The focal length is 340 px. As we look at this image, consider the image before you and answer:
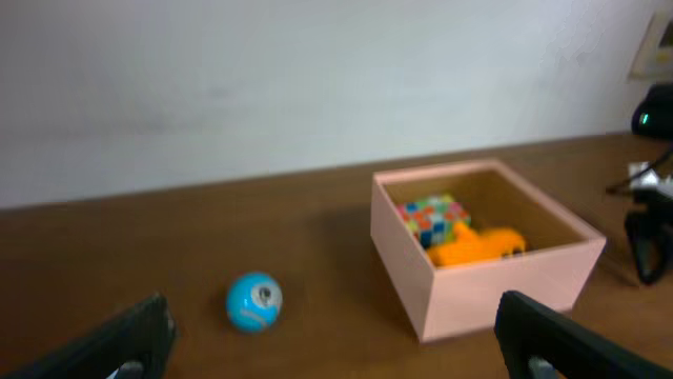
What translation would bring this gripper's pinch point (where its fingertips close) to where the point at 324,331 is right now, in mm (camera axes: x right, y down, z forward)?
(-13, 119, 275)

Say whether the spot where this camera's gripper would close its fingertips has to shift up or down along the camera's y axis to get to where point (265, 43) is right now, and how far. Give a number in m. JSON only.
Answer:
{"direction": "up", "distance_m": 0.272}

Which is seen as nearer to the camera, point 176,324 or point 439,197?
point 176,324

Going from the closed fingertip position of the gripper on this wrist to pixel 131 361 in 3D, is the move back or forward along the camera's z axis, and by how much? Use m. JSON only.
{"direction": "back", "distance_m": 0.017}

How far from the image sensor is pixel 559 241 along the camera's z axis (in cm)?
38.1

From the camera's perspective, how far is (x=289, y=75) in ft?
1.924

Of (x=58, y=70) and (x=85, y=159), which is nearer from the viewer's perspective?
(x=58, y=70)

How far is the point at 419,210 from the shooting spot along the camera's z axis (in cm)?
46.0

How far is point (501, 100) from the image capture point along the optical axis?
2.307ft

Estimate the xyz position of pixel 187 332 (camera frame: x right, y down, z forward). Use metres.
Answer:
(-0.165, 0.155, 0.372)

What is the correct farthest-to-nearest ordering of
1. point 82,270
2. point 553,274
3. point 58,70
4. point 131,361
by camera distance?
point 58,70 → point 82,270 → point 553,274 → point 131,361

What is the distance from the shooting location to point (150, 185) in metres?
0.630

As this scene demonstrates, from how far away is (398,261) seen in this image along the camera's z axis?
39.5 cm

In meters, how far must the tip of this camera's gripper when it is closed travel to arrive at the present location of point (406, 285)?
0.301

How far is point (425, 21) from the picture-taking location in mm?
591

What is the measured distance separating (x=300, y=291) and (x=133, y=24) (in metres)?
0.457

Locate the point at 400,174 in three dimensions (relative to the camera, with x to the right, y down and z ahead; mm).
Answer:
(84, -22, 462)

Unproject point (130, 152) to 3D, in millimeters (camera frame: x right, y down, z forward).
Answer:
(-361, -67, 592)

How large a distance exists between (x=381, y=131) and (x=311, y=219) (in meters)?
0.247

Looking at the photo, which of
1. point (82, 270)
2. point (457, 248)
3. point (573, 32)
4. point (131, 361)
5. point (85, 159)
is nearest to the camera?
point (131, 361)

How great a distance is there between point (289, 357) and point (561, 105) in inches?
29.89

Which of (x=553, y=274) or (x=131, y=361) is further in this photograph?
(x=553, y=274)

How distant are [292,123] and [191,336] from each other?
1.289ft

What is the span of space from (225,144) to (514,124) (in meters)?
0.606

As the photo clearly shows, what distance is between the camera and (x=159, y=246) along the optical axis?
1.625ft

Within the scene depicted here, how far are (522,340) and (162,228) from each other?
1.810ft

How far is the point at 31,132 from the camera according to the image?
0.541m
